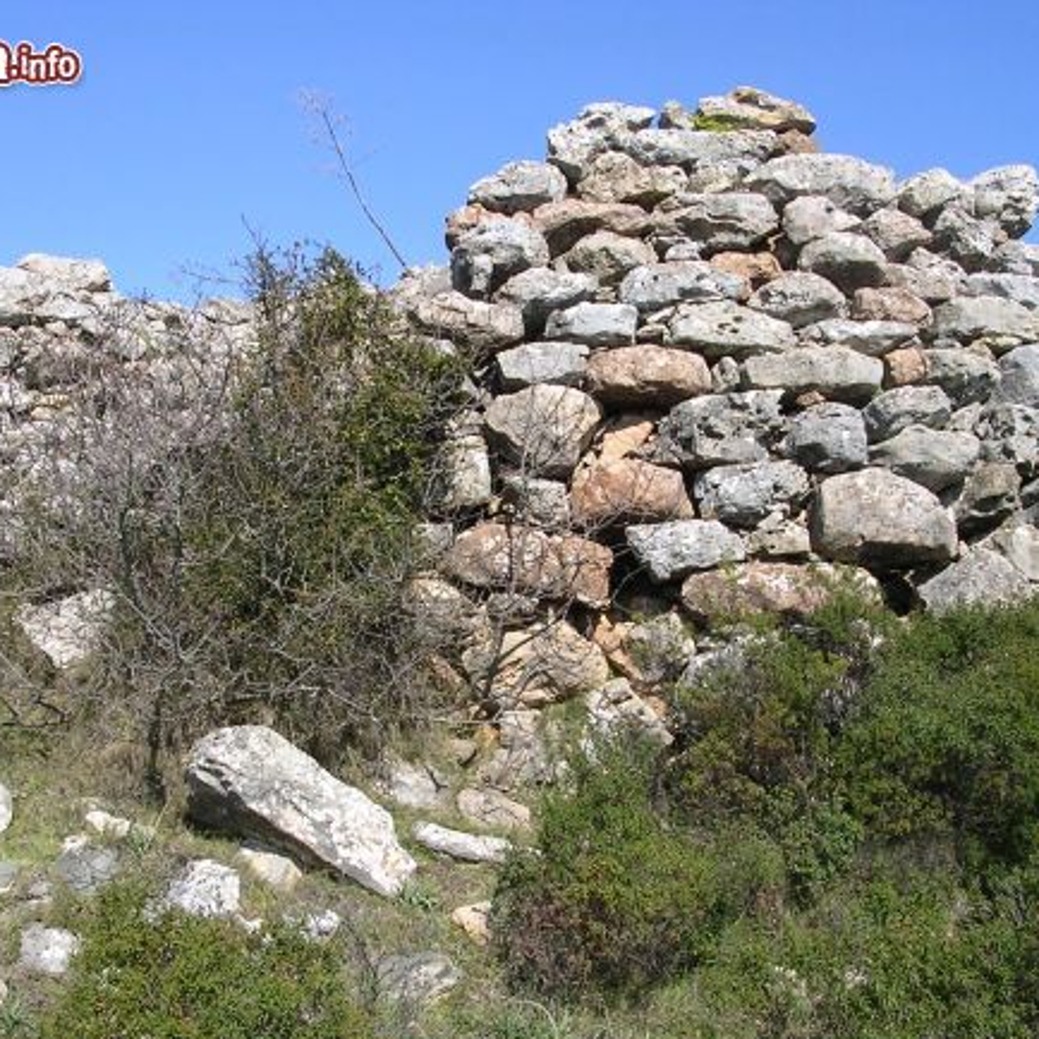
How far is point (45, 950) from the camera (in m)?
6.793
